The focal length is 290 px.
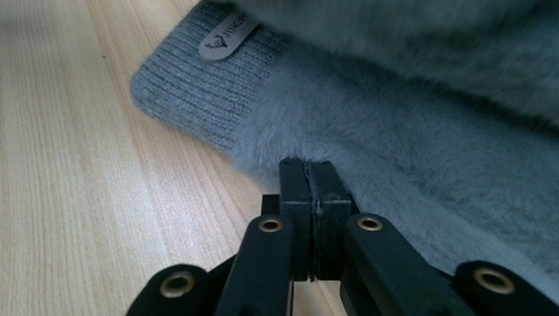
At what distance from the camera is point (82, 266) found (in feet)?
0.379

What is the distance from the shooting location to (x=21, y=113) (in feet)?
0.517

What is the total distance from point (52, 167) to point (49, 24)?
0.383ft

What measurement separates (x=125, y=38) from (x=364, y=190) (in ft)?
0.557

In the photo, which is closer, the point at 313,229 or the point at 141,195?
the point at 313,229

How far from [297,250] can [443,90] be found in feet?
0.297

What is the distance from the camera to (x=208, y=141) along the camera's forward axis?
118 mm

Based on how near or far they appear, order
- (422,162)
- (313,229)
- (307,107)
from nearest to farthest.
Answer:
1. (313,229)
2. (422,162)
3. (307,107)

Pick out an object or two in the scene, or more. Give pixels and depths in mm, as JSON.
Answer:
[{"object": "cuff", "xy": [197, 99], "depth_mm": 124}]

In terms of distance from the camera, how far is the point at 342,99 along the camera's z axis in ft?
0.398

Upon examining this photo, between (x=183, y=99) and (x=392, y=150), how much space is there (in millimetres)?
88

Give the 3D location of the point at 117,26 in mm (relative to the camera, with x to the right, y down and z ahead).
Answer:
(-103, -84, 182)

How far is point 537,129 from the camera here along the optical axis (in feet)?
0.330

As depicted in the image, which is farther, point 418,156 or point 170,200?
point 170,200

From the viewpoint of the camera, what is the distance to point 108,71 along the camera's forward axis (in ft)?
0.541

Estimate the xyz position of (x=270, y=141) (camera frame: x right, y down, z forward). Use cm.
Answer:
(-0.3, -0.6, 10.9)

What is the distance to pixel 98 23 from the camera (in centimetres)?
18.6

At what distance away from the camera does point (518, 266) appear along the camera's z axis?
0.273ft
